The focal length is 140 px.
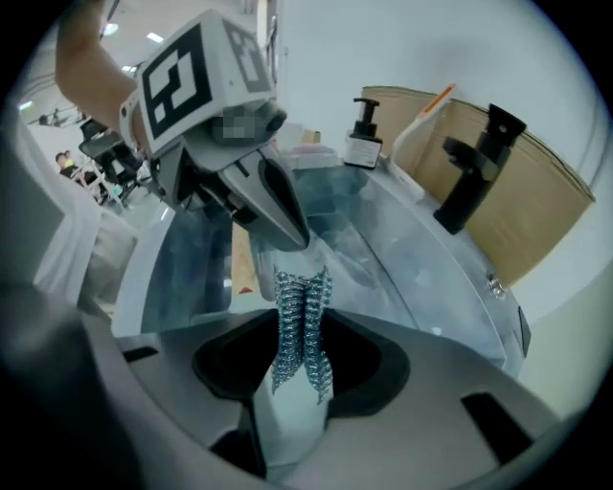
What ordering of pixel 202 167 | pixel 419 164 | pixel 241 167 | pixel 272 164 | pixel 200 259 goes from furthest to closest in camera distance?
pixel 419 164 → pixel 200 259 → pixel 272 164 → pixel 241 167 → pixel 202 167

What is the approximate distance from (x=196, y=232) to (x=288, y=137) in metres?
0.949

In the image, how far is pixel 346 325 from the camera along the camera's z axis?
72 millimetres

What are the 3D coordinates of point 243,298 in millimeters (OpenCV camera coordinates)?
(-84, 77, 178)

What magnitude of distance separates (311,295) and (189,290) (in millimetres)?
180

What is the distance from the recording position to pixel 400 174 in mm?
234

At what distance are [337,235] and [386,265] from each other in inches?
4.93

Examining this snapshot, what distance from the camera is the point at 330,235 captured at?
12.94 inches

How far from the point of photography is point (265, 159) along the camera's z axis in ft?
0.379

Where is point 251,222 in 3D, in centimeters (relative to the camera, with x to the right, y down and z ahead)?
(-4.3, -1.5, 10.8)

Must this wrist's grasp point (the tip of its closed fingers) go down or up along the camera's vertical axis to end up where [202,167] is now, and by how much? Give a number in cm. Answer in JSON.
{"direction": "up", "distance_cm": 9.3}

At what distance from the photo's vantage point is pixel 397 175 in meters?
0.245

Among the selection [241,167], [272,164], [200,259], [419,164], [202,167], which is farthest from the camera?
[419,164]

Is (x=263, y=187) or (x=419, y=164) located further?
(x=419, y=164)

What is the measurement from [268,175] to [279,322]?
0.421ft

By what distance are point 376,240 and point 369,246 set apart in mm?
35

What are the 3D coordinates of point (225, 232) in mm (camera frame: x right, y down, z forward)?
(-181, -20, 299)

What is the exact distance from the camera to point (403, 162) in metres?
0.294

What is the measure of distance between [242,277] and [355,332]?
6.77 inches

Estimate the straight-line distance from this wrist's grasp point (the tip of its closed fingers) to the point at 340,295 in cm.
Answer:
15.3

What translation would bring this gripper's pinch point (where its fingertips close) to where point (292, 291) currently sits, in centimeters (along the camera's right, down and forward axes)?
(-0.4, -1.4, 0.2)

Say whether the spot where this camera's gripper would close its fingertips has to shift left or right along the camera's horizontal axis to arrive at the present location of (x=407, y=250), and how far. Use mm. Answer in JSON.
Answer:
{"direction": "right", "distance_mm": 176}

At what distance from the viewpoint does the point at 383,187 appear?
0.235m

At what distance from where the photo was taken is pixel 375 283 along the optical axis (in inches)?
10.14

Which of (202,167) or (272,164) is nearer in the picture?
(202,167)

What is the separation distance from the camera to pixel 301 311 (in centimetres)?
10.2

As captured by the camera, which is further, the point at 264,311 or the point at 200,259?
the point at 200,259
